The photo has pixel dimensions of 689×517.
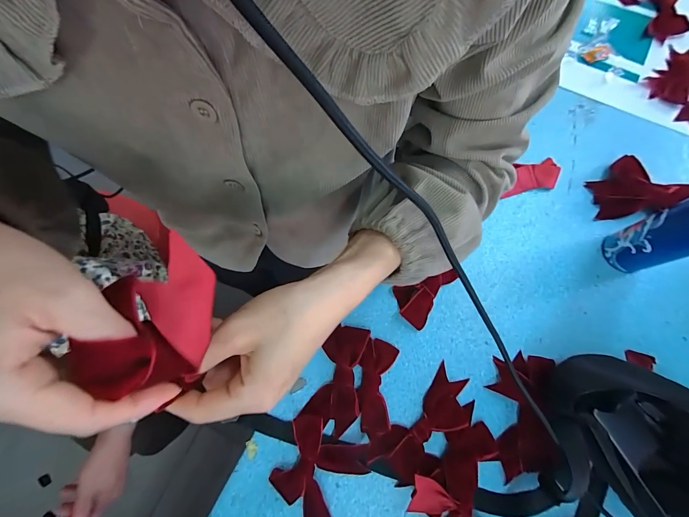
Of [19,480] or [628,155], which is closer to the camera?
[628,155]

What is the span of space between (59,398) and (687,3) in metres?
1.047

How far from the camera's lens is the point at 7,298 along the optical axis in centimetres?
13.3

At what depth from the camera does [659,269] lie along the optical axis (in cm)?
48.9

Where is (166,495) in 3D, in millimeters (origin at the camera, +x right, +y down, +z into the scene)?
(-532, 709, 971)

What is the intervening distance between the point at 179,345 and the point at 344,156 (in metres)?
0.157

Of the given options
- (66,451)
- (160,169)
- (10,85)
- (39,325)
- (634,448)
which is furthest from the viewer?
(66,451)

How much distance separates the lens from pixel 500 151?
25.6cm

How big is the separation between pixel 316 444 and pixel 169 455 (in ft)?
2.937

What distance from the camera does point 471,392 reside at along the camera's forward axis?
1.457 ft

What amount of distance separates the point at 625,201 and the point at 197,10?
59.7 cm

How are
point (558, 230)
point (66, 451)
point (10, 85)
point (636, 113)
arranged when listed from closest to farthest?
point (10, 85) → point (558, 230) → point (636, 113) → point (66, 451)

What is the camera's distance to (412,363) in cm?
45.7

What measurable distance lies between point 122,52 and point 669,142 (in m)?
0.762

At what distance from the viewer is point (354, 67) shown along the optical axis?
6.52 inches

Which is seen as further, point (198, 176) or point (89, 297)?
point (198, 176)

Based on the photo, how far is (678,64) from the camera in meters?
0.575

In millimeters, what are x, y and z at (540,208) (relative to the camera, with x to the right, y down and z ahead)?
(311, -80, 516)

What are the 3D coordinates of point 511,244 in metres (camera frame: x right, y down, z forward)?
(0.258, -0.022, 0.501)

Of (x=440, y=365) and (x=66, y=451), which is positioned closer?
(x=440, y=365)

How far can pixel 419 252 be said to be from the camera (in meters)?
0.232

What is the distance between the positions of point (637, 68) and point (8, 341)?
0.891 metres

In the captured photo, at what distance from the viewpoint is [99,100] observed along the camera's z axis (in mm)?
182
